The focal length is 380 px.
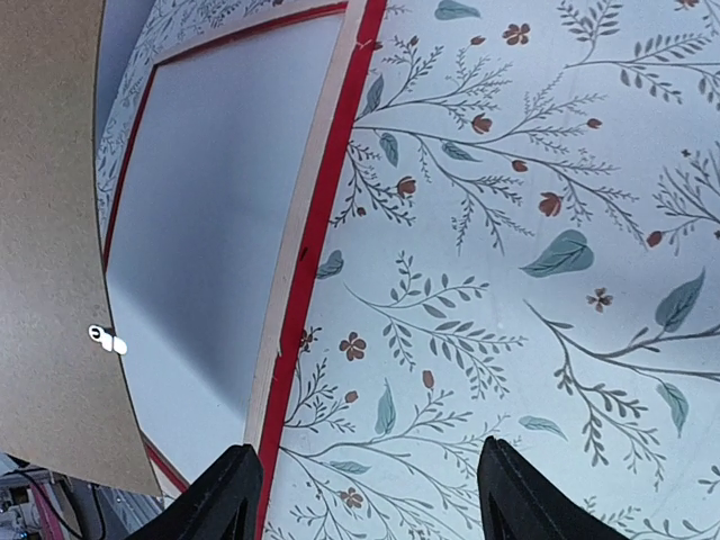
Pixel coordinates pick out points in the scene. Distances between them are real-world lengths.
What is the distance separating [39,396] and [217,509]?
0.182 m

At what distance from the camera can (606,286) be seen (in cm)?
14.6

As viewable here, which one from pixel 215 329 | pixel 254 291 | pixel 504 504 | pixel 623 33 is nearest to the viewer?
pixel 504 504

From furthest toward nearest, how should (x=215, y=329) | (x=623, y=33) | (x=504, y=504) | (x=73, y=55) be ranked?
(x=215, y=329) > (x=623, y=33) > (x=73, y=55) > (x=504, y=504)

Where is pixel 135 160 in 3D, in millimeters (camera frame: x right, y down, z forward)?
(-280, -133, 405)

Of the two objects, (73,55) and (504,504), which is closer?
(504,504)

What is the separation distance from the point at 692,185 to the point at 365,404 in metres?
0.203

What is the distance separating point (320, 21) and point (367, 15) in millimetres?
58

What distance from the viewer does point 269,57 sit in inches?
11.05

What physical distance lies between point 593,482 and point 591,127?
0.167m

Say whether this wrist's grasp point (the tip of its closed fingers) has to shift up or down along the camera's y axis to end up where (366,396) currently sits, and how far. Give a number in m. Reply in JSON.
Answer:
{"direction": "down", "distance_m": 0.020}

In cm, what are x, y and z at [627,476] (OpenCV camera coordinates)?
(12.2, 9.6, 12.9)

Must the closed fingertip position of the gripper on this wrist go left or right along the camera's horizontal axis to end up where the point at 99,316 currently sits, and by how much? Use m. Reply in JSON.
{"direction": "left", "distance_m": 0.126}

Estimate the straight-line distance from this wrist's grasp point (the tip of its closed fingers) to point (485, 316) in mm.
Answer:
104

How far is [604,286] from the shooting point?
0.481 feet

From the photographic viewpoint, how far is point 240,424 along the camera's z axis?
261 mm

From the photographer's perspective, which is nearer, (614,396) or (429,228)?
(614,396)

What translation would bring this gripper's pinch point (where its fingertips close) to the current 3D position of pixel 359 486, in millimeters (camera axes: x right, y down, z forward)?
(-3, 77, 109)

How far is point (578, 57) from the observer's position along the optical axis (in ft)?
0.510

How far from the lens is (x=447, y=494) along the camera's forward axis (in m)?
0.175

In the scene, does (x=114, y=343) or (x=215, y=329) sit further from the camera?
(x=215, y=329)

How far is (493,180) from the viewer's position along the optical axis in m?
0.179

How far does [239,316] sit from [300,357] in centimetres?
6.5

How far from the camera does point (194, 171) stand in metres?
0.320

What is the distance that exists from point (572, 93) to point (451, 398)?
0.164 meters

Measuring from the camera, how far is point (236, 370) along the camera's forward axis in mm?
265

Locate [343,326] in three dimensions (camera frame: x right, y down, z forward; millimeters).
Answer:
(-11, 34, 218)
